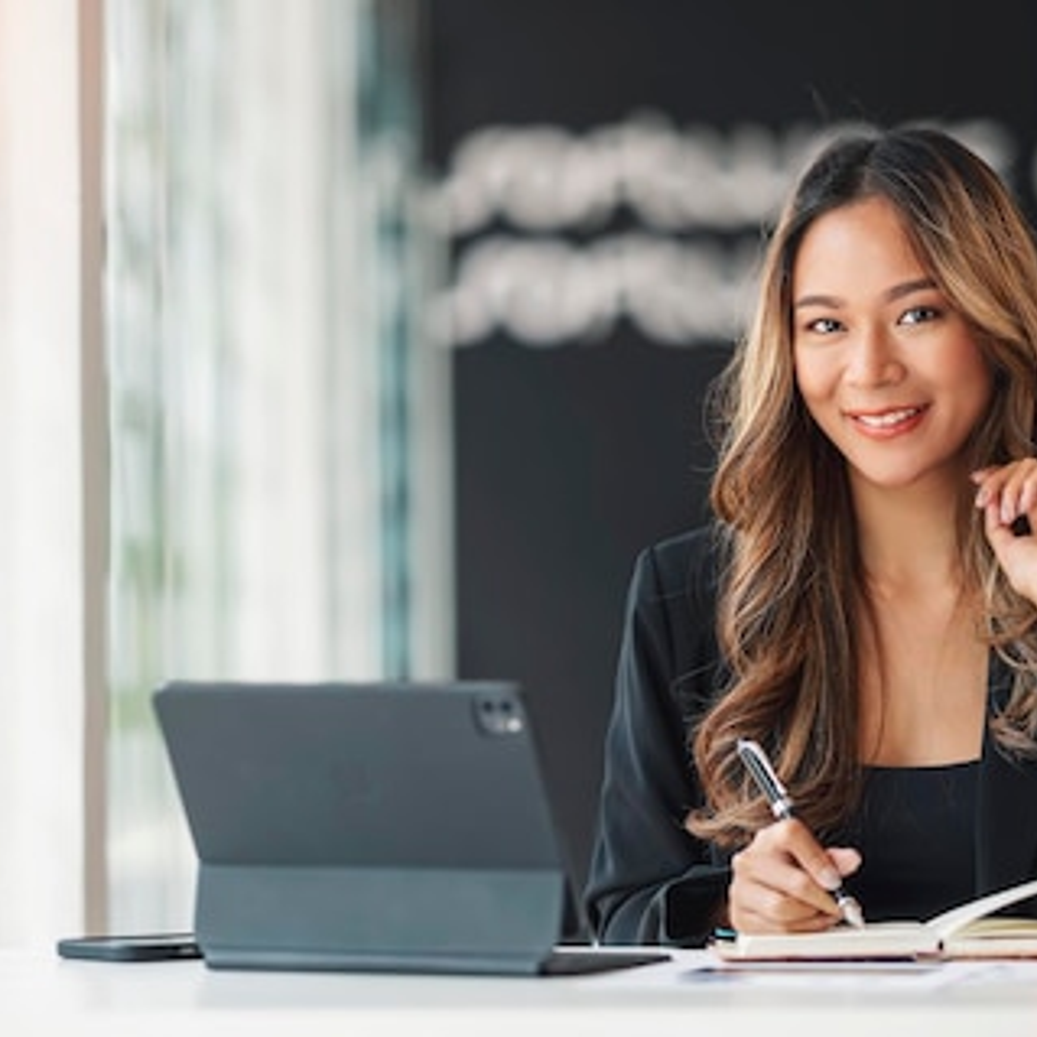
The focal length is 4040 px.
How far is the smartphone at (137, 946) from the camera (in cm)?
279.0
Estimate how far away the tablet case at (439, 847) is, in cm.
256.2
